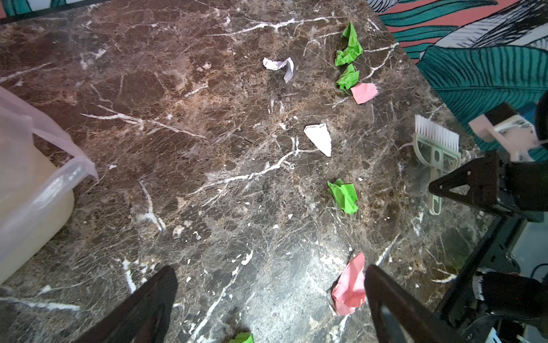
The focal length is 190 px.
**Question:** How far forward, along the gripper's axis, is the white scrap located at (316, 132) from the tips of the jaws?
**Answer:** 26.8 cm

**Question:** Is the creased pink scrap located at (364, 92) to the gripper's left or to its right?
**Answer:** right

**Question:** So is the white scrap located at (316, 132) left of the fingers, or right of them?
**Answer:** right

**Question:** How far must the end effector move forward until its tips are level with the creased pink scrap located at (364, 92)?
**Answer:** 34.0 cm

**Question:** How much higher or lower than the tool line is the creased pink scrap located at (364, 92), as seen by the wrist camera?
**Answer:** up 3.9 cm

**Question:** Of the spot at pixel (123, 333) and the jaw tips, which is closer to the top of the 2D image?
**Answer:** the jaw tips

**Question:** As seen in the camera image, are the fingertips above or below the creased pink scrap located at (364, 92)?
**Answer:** below

